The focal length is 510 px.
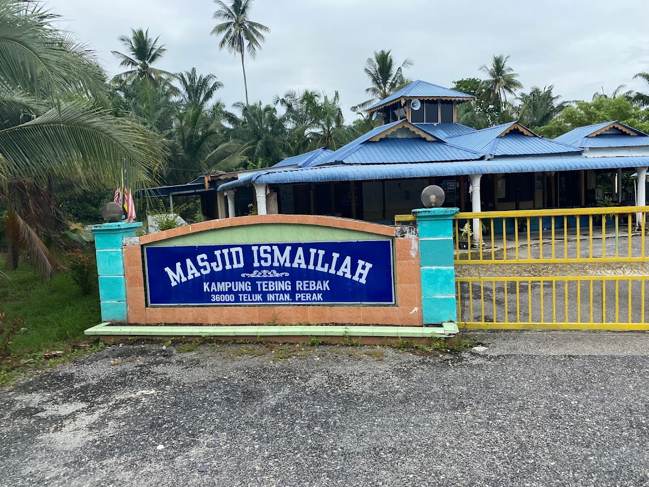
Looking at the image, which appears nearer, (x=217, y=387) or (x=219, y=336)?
(x=217, y=387)

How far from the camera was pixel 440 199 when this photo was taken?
527 cm

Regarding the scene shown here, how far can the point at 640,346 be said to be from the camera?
4.98 m

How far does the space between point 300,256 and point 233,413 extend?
2208 millimetres

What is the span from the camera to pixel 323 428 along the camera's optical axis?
352 centimetres

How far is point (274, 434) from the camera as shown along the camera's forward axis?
346cm

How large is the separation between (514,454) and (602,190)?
23.4 metres

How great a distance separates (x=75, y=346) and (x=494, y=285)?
4.69m

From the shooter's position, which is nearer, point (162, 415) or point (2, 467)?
point (2, 467)

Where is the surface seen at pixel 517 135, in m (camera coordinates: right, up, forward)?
(7.24, 4.04, 18.95)

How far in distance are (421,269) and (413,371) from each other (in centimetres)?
123

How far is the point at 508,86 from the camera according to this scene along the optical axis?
4028cm

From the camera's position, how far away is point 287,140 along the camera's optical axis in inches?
1319

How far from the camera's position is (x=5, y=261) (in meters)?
14.7

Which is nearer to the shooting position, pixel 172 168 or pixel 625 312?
pixel 625 312

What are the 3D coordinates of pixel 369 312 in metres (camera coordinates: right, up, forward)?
(0.49, -0.75, 5.51)

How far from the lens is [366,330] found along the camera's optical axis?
5.30 m

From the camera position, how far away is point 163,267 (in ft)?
19.5

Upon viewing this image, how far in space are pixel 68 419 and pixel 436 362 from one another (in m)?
3.13

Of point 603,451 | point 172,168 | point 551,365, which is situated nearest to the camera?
point 603,451

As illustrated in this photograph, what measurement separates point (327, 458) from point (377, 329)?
2.28 meters

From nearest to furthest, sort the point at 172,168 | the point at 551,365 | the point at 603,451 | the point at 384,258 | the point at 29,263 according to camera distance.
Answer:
1. the point at 603,451
2. the point at 551,365
3. the point at 384,258
4. the point at 29,263
5. the point at 172,168

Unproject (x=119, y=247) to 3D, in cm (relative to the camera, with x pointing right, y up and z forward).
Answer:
(-241, -5, 596)
